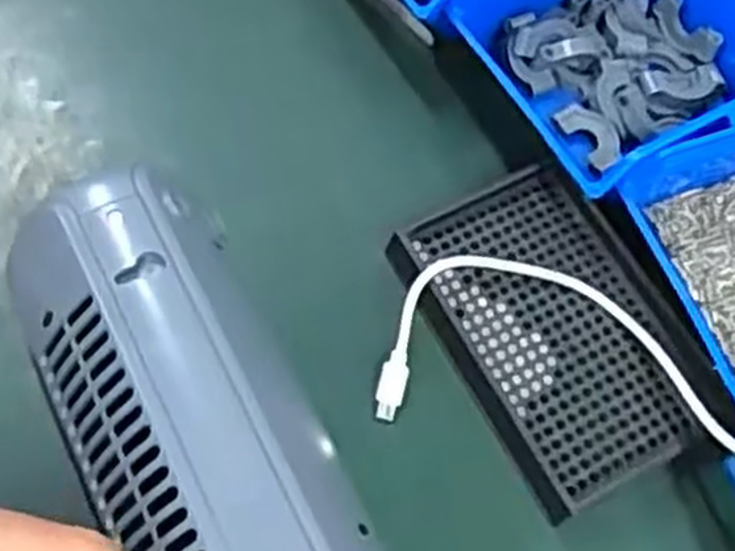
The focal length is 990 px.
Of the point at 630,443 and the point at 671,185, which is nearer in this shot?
the point at 630,443

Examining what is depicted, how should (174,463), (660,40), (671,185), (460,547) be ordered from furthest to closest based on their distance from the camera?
(660,40), (671,185), (460,547), (174,463)

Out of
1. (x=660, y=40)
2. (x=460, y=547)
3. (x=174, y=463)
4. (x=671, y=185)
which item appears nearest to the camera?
(x=174, y=463)

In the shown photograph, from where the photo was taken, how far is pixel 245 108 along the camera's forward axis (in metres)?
0.511

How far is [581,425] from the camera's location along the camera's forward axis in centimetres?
42.3

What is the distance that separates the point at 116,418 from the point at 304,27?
0.888 feet

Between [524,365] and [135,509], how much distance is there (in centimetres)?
17.6

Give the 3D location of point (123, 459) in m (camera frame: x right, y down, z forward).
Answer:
(-0.083, 0.061, 0.340)

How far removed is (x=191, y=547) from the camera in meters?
0.323

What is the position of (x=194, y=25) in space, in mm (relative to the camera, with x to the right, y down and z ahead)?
(-97, -139, 537)

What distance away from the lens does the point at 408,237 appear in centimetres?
43.7

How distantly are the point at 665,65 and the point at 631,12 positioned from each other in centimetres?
3.2

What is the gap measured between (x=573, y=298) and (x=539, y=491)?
0.085 m

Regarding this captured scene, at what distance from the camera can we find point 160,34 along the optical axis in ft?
1.741

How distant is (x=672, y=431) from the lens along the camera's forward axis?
0.423 metres

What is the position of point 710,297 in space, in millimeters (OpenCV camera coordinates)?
(150, 8, 448)

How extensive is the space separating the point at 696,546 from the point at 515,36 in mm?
242

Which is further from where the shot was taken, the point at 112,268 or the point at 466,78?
the point at 466,78

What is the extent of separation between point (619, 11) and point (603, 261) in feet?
0.457

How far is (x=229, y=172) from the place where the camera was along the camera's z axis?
50.4 centimetres

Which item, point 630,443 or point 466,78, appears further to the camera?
point 466,78

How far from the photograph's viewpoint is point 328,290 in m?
0.458

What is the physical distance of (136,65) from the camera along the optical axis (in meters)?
0.517
